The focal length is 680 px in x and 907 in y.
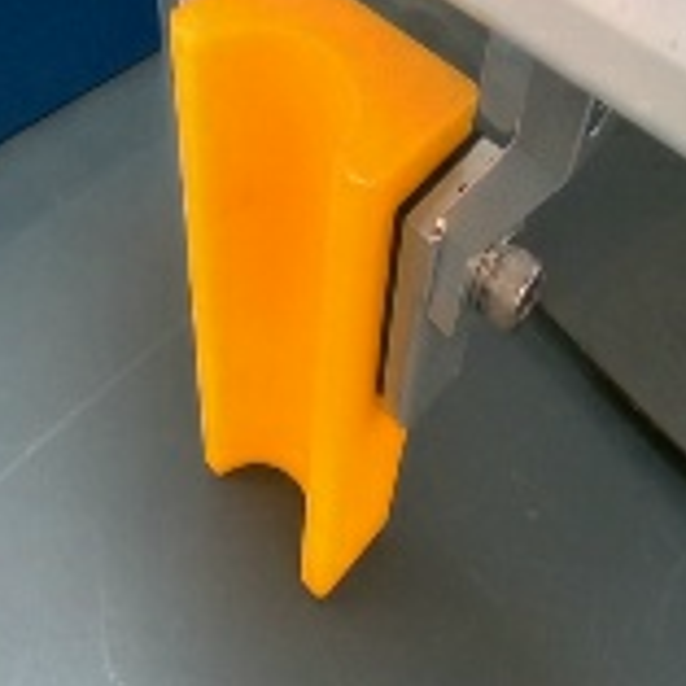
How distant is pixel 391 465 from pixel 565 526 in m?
0.07

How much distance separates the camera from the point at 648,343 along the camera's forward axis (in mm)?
213

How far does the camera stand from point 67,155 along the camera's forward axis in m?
0.24

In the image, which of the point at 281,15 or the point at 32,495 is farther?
the point at 32,495

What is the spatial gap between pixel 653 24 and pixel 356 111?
48mm

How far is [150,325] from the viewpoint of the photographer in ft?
0.69

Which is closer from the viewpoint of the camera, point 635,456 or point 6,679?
point 6,679

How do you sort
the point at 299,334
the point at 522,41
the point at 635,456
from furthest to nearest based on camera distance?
the point at 635,456
the point at 299,334
the point at 522,41

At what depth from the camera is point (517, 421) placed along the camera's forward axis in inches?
8.45

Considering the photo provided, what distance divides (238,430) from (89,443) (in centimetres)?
4.8

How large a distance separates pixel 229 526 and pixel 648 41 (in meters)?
0.14

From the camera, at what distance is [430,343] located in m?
0.12

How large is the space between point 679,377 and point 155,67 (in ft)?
0.68

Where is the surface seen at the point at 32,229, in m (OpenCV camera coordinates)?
(-0.104, -0.029, 0.223)

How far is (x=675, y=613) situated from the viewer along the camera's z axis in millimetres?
191

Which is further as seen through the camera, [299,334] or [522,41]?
[299,334]

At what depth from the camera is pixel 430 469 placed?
0.660ft

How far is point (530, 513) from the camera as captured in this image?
199 millimetres

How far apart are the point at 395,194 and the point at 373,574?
10.0cm

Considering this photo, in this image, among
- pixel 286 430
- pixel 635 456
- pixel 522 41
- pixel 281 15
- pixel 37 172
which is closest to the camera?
pixel 522 41

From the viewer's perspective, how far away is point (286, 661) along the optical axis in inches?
6.59

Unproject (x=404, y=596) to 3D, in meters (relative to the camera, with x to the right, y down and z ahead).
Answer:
(0.016, 0.051, 0.181)

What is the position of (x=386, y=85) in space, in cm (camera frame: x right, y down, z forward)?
(0.7, -3.1, 11.2)
